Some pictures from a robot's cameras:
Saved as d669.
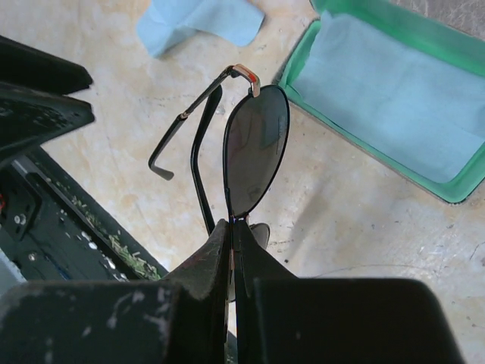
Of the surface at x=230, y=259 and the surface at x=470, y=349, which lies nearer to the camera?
the surface at x=230, y=259

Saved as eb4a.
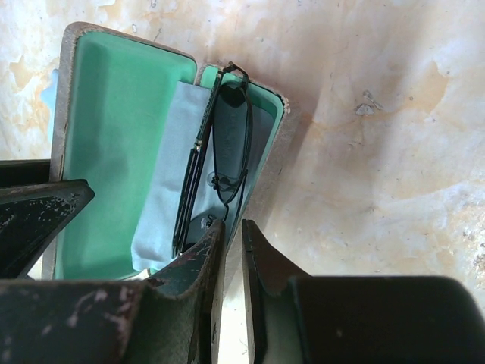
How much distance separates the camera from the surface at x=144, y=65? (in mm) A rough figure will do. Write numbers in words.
one hundred fifty-four millimetres

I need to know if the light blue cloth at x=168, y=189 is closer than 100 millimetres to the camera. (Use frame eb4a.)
no

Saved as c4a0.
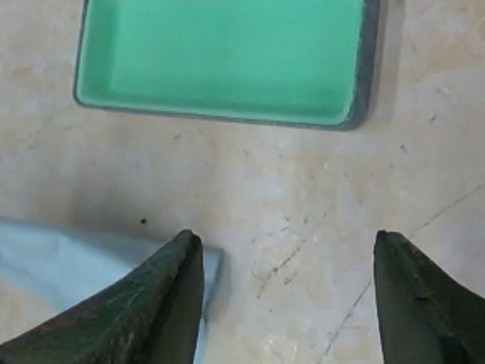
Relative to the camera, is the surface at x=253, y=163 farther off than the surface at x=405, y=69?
yes

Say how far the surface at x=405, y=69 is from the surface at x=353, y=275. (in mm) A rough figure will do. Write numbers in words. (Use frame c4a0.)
eighty-eight millimetres

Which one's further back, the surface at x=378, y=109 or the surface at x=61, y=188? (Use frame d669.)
the surface at x=61, y=188

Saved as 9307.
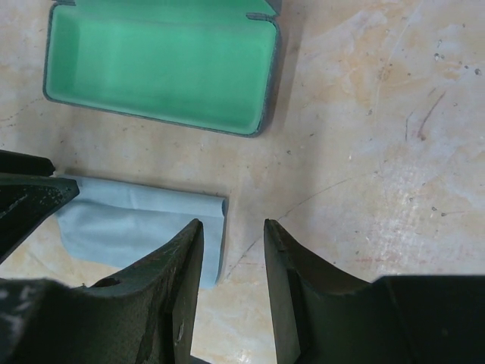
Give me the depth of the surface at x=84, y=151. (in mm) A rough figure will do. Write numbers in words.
two hundred twenty-three millimetres

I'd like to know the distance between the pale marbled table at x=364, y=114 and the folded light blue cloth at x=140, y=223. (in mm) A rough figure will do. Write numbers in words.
one hundred sixty-four millimetres

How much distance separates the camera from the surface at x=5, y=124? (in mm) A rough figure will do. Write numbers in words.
two hundred forty-two millimetres

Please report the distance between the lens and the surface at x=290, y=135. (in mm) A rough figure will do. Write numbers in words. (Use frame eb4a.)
one hundred forty-one millimetres

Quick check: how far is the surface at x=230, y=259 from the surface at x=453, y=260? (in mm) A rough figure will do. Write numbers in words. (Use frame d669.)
one hundred eighty-eight millimetres

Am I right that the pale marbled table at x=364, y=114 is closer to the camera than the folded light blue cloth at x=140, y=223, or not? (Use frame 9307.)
yes

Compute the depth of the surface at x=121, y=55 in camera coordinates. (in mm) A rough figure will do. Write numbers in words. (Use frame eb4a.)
one hundred forty-two millimetres

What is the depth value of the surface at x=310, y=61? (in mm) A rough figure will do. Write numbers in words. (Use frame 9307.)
one hundred seventy-three millimetres

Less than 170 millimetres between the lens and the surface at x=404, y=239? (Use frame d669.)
no

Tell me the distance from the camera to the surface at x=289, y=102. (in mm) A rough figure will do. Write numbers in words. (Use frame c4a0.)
two hundred seventy-eight millimetres

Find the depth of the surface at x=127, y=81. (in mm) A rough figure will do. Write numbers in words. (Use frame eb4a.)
one hundred fifty-two millimetres

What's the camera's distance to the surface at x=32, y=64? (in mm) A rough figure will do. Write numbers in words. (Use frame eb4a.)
two hundred seventy-nine millimetres

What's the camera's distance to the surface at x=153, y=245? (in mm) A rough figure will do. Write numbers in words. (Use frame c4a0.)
three hundred twenty millimetres

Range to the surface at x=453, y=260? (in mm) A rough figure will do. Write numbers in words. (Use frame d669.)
two hundred six millimetres

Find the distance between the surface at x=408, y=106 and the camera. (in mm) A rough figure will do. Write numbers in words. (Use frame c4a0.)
two hundred fifty millimetres

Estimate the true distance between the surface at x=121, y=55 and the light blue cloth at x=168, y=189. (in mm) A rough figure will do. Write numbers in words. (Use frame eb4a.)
eighty-one millimetres

